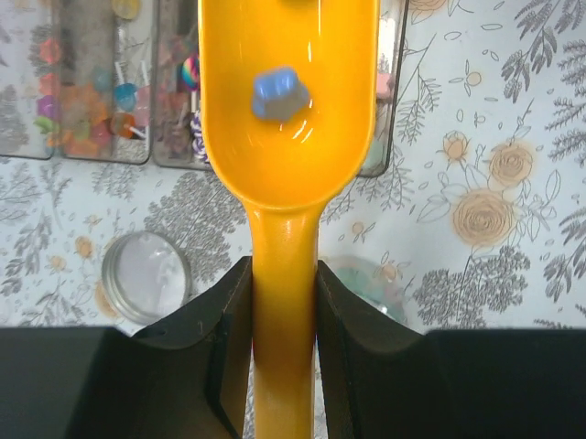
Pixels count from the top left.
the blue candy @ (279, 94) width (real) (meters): 0.019
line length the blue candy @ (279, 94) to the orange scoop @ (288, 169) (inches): 1.0
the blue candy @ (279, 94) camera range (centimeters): 12.0
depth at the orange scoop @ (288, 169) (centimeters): 12.3
